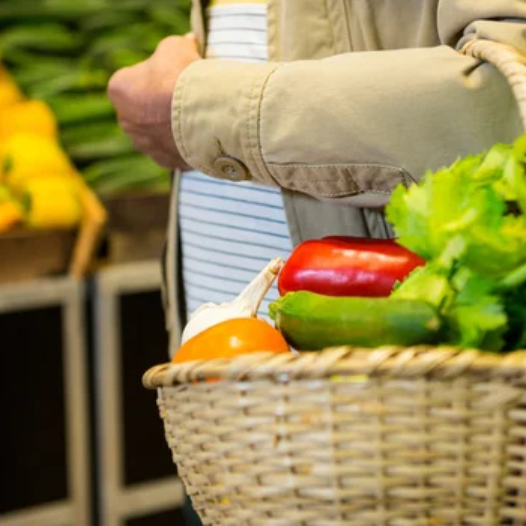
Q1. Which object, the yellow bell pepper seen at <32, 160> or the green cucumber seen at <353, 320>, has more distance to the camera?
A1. The more distant is the yellow bell pepper.

